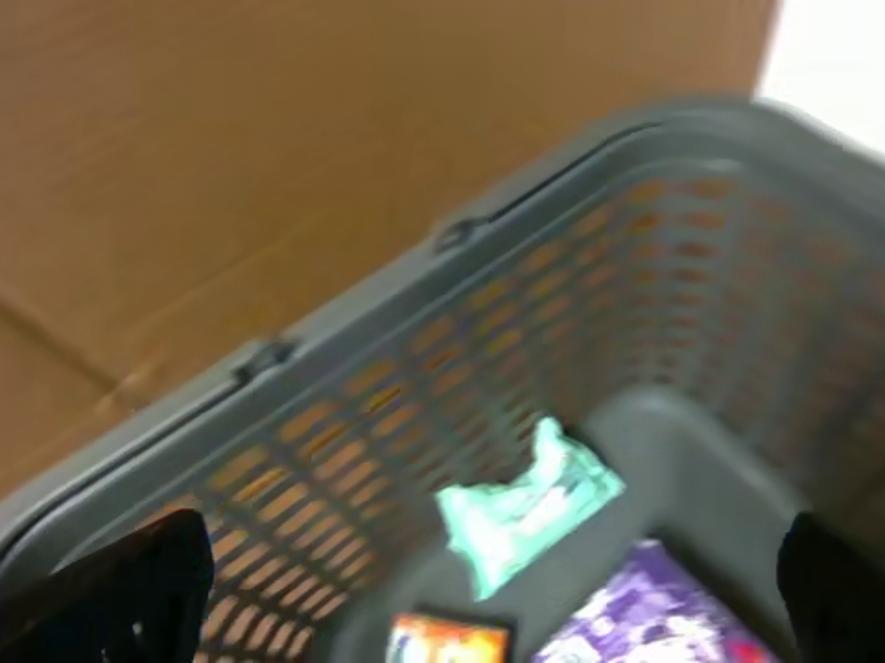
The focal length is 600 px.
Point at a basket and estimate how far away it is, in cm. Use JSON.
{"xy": [360, 369], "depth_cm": 27.8}
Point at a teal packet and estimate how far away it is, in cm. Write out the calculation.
Pixel: (526, 501)
Opposite edges: (455, 551), (585, 448)
Size in pixels = √((585 - 455)² + (551 - 448)²) = 166 px
True size ≈ 11.5 cm
Distance = focal length × true size / size in pixels = 600 × 11.5 / 166 = 41.6 cm
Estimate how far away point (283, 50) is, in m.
0.29
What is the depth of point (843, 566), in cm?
7.7
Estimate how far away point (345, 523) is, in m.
0.35
